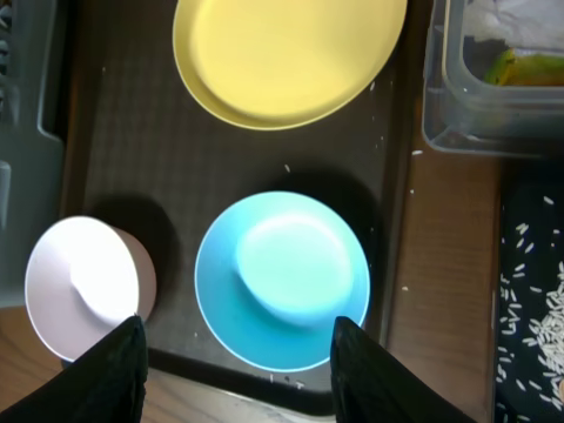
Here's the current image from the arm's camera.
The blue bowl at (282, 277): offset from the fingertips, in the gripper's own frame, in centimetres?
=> right 3.7, then down 10.2, then forward 18.0
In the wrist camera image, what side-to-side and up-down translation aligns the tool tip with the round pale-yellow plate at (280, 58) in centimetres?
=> right 3.6, then up 5.5
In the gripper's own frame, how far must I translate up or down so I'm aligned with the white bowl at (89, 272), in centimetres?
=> down 13.2
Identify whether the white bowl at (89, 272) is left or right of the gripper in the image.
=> left
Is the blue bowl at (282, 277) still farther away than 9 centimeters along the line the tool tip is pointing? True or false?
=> True.
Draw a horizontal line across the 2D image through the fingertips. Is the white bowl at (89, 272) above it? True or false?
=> True.
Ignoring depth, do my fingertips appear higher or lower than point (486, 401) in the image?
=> Higher.
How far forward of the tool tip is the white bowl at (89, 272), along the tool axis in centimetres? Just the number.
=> 23.1
